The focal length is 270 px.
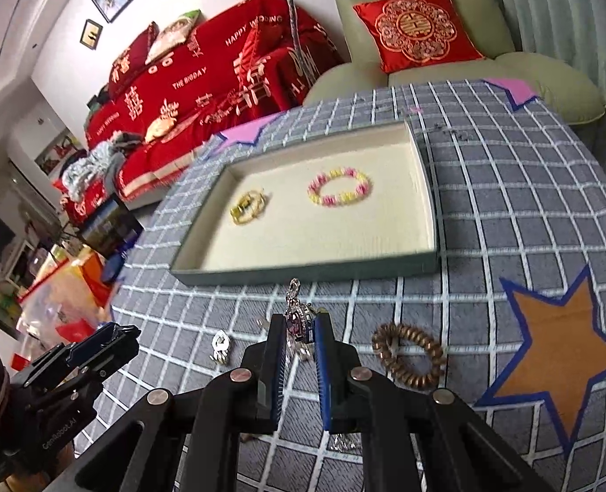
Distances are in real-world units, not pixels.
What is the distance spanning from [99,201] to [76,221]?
88.3cm

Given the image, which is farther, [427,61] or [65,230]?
[65,230]

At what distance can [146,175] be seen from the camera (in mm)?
1382

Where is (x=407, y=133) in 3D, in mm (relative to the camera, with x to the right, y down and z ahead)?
(136, -147, 312)

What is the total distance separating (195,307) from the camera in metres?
0.293

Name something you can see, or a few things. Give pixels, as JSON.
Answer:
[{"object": "brown spiral hair tie", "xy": [409, 355]}]

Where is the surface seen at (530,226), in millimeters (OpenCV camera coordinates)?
(215, -20, 189)

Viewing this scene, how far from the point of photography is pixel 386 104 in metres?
0.415

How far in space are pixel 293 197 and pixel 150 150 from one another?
1458 millimetres

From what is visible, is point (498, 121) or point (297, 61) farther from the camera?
point (297, 61)

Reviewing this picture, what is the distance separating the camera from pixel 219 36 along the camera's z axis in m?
1.218

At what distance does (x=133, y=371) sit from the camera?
0.268 meters

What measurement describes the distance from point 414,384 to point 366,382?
117 mm

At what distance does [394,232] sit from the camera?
0.815ft

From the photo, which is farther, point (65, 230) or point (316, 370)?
point (65, 230)

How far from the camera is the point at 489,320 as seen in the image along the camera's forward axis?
6.48 inches

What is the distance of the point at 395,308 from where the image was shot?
20.4 cm

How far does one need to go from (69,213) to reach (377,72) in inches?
111.94
